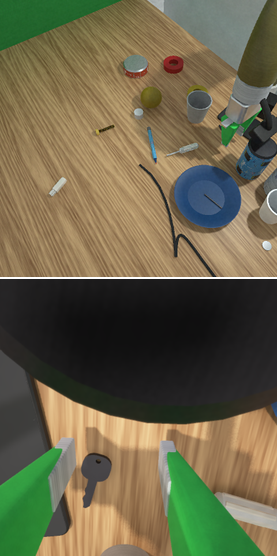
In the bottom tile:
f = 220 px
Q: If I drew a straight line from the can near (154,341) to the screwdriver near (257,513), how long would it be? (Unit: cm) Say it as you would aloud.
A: eighteen centimetres
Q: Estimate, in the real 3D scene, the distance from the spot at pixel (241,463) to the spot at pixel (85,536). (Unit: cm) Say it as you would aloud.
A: fourteen centimetres
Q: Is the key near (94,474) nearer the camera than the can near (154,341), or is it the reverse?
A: the can
